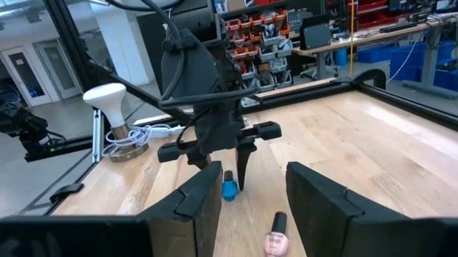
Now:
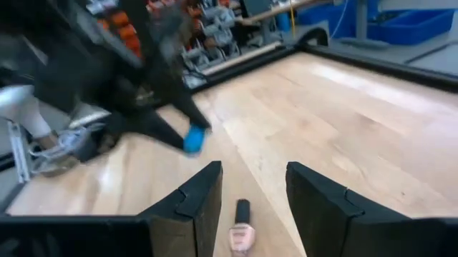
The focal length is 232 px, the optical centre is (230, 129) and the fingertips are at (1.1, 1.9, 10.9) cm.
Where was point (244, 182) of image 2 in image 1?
[283, 197]
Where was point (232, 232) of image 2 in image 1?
[267, 238]
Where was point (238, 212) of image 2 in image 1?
[275, 222]
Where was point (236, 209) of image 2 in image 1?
[274, 220]
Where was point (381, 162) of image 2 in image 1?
[422, 205]
